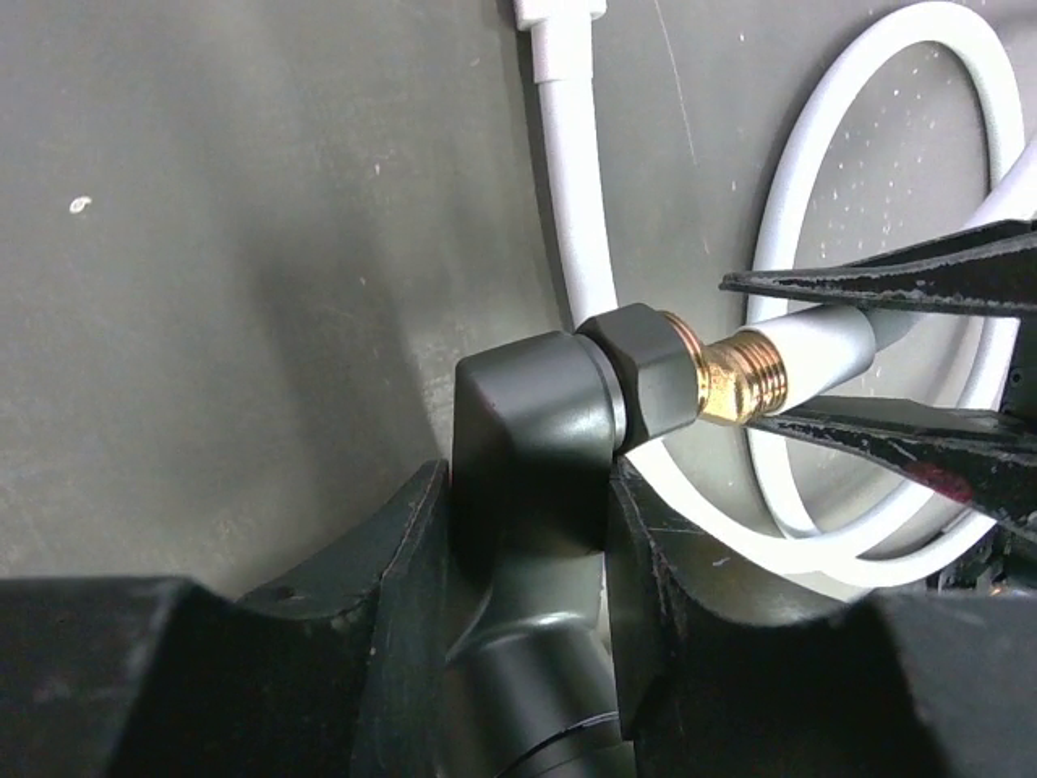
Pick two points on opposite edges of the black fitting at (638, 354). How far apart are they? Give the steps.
Actual size ≈ 2.7 cm
Edge pixels: (621, 308), (667, 433)
Apparent size = √((667 - 621)² + (433 - 308)²) = 133 px
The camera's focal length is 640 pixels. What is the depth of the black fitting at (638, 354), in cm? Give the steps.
Depth = focal length · actual size / apparent size = 640 · 2.7 / 133 = 13.0 cm
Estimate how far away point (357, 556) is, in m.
0.088
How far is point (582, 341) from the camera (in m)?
0.125
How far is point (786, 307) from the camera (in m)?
0.236
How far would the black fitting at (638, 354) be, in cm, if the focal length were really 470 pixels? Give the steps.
Depth = focal length · actual size / apparent size = 470 · 2.7 / 133 = 9.5 cm
